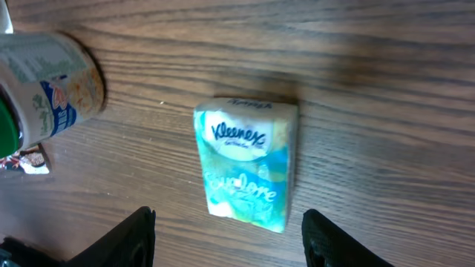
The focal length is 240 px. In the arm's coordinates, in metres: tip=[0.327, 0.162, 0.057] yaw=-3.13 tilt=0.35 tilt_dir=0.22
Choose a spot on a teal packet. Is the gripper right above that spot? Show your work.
Teal packet: at (245, 127)
Going straight down, the gripper lands at: (259, 167)
Offset right in the picture ≈ -0.009 m
Offset up in the picture ≈ 0.021 m
Picture right, in the arm's axes = (cos(yaw), sin(yaw)) = (cos(-3.13), sin(-3.13)) = (-1.000, -0.012)
Picture up, in the arm's axes = (-sin(yaw), cos(yaw)) = (0.012, -1.000)
Move = offset right * picture right + offset up * picture up = -0.009 * (-1.000, -0.012) + 0.021 * (0.012, -1.000) = (0.009, -0.021) m
New position = tip + move = (0.327, 0.162) + (0.009, -0.021) = (0.336, 0.141) m
Distance to move = sqrt(0.009^2 + (-0.021)^2) = 0.023 m
Lined up (within 0.02 m)? 0.023 >= 0.02, so no
